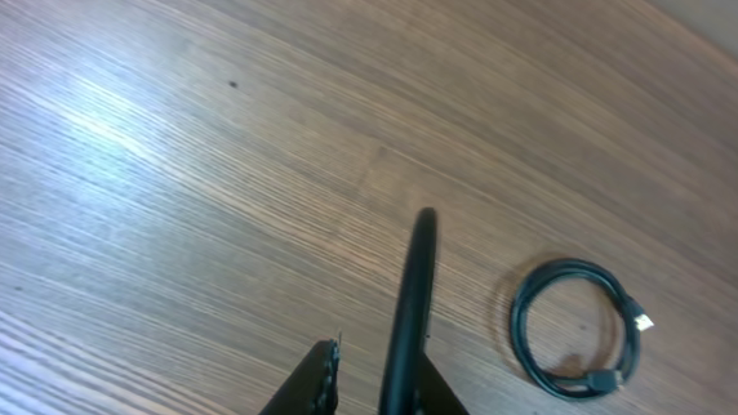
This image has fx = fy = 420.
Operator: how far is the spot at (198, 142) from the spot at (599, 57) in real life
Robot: 0.376 meters
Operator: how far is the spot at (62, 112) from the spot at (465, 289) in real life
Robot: 0.321 meters
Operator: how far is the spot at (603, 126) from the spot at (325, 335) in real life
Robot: 0.317 meters
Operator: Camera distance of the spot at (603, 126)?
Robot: 0.393 meters
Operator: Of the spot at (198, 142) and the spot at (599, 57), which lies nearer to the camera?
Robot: the spot at (198, 142)
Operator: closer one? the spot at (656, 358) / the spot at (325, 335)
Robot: the spot at (325, 335)
